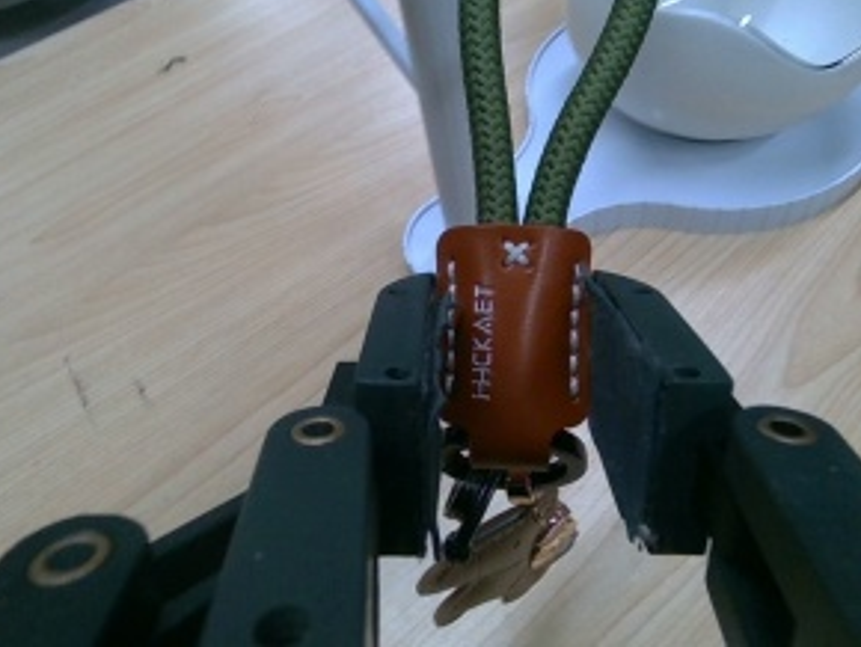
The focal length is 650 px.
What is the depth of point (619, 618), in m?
0.195
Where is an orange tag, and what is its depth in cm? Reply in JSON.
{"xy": [512, 268], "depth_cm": 9.4}
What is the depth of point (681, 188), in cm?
27.9
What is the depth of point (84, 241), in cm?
31.4
